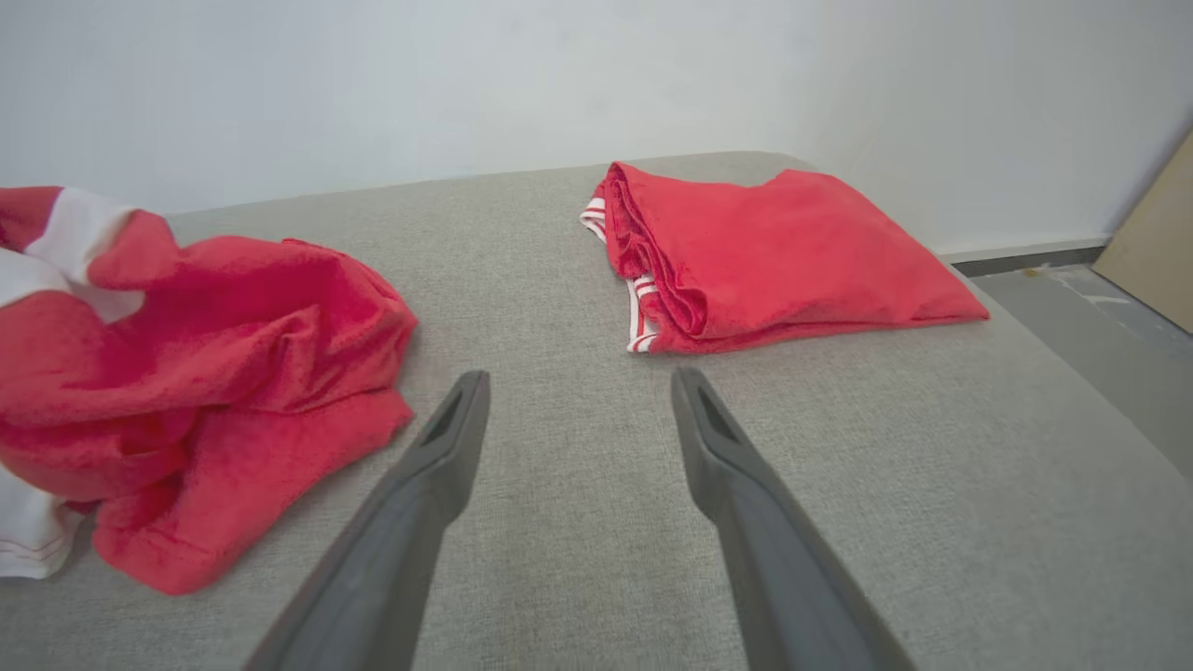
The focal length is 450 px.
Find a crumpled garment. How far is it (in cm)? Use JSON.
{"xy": [204, 373], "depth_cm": 15.4}
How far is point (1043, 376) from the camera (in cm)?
23.7
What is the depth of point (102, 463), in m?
0.142
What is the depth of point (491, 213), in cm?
36.2
